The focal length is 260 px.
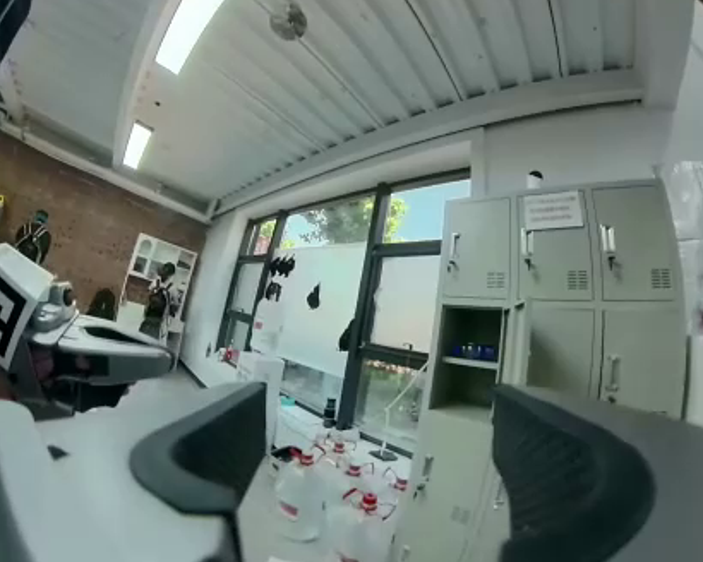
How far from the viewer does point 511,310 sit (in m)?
0.815

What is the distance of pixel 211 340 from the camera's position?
3.583m

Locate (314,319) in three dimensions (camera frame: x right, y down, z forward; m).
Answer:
(-0.367, 0.384, 2.573)

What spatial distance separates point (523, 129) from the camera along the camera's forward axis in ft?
4.307

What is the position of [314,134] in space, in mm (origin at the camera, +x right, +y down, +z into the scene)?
(-379, -1408, 2278)

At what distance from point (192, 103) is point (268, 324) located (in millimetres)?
2195

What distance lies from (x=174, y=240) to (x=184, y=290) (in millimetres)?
875

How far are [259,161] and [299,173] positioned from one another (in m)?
0.647

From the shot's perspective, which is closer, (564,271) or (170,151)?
(564,271)

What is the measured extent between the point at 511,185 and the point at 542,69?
0.856m

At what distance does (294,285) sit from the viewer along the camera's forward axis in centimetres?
292.4

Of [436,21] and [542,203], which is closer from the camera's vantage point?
[542,203]

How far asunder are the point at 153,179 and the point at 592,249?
527.1 centimetres

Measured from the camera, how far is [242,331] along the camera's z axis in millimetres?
3438

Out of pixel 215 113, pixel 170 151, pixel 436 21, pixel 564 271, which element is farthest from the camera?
pixel 170 151

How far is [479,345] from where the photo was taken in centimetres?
100.3

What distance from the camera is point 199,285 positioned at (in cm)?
407.5

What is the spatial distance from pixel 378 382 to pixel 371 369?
4.97 inches

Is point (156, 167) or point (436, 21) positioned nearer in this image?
point (436, 21)

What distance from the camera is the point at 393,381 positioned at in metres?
1.937

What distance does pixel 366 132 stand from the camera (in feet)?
6.960

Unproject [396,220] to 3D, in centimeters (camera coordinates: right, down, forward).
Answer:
(40.2, -54.3, 223.7)

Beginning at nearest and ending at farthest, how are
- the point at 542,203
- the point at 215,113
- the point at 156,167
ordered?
the point at 542,203 → the point at 215,113 → the point at 156,167
